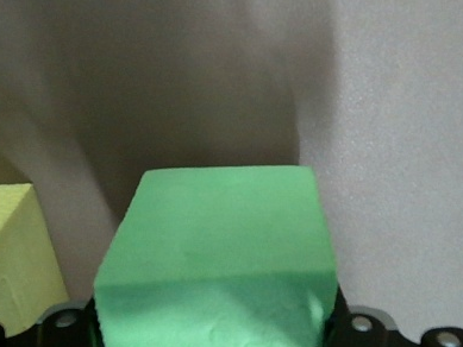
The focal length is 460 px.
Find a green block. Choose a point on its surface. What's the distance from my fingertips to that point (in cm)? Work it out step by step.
Where the fingertips would meet: at (225, 293), depth: about 16.4 cm
Green block: at (216, 281), depth: about 11.0 cm
Ahead = object depth - fingertip depth = 11.0 - 16.4 = -5.4 cm
Right of the fingertips: about 0.1 cm
Down from the fingertips: about -2.4 cm
Straight-line distance = sqrt(ahead^2 + right^2 + down^2) = sqrt((-5.4)^2 + 0.1^2 + (-2.4)^2) = 5.9 cm
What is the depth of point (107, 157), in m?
0.171
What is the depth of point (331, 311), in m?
0.119
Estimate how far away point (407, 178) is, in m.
0.179
